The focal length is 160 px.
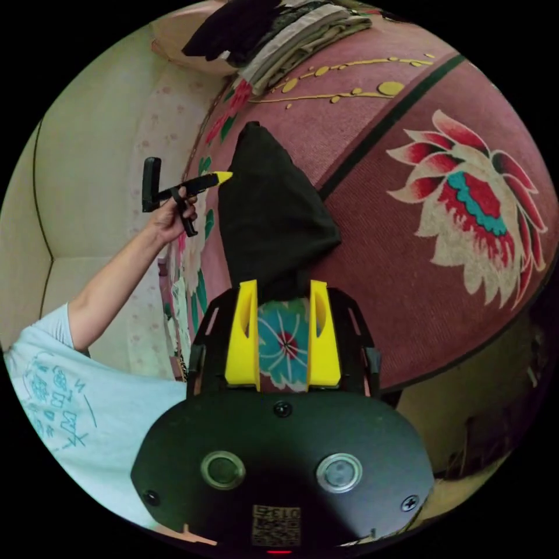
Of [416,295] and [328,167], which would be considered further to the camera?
[328,167]

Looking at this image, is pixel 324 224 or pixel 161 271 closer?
pixel 324 224

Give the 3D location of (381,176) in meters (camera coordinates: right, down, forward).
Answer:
(0.103, -0.109, 0.127)

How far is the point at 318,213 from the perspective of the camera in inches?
6.86

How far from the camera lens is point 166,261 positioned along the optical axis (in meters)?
2.25

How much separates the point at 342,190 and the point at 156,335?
250.6 centimetres

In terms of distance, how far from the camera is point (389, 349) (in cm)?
13.5

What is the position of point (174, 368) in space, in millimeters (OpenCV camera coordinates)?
(-1394, 1118, 1712)

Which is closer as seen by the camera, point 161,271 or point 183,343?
point 183,343

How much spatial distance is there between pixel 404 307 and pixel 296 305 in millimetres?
136

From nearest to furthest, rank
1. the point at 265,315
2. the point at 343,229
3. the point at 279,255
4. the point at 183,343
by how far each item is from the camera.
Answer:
the point at 343,229 → the point at 279,255 → the point at 265,315 → the point at 183,343

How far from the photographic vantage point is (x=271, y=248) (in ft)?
0.77

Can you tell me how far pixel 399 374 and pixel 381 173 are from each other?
0.21m

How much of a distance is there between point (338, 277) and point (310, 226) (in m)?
0.07

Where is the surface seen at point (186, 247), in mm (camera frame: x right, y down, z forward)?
(-591, -226, 905)

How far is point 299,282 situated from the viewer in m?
0.21

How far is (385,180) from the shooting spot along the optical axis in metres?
0.12

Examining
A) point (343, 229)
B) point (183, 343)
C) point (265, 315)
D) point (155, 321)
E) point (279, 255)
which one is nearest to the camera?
point (343, 229)

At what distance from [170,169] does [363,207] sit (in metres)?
2.13

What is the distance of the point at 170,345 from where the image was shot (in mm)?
1810

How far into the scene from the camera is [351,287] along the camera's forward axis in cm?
16.5

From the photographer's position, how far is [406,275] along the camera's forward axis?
0.12m

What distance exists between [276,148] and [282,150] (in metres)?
0.02
